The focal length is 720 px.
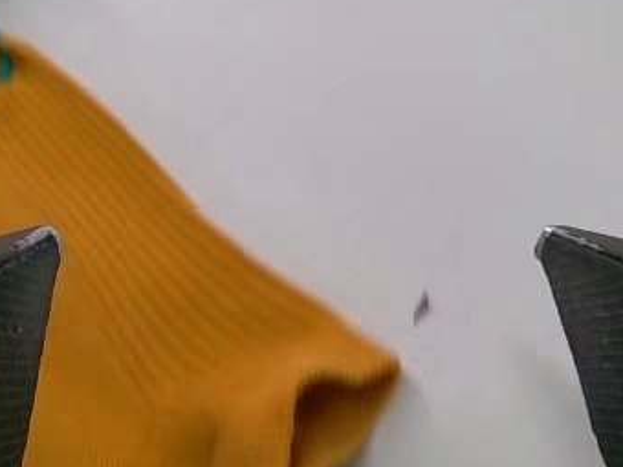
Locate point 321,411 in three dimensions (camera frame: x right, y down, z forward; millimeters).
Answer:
(2, 36, 148)

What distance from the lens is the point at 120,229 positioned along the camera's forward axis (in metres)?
0.177

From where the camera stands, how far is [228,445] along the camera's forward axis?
5.51 inches

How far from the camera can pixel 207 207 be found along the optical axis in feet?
0.623

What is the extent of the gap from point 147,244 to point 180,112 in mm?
54

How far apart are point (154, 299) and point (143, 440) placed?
0.111ft

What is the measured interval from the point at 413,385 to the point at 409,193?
0.172ft

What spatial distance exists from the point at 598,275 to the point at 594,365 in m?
0.012

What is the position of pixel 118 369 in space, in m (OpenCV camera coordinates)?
(-0.042, 0.029, 0.154)

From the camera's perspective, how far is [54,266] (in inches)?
3.91

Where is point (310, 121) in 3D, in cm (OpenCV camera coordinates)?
(-0.1, -3.2, 20.4)

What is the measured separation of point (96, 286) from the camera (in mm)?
167

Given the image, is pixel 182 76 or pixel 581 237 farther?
pixel 182 76

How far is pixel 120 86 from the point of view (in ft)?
0.719

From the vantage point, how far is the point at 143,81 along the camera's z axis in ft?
0.722

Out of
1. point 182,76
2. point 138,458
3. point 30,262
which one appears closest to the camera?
point 30,262

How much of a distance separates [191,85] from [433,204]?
0.277 ft

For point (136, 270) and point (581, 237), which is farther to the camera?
point (136, 270)

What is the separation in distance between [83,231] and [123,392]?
0.047 m

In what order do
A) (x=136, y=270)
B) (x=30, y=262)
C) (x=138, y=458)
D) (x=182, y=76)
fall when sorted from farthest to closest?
(x=182, y=76) > (x=136, y=270) > (x=138, y=458) > (x=30, y=262)

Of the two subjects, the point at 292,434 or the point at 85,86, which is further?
the point at 85,86

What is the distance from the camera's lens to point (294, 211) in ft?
0.614

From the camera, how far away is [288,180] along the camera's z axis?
7.59 inches
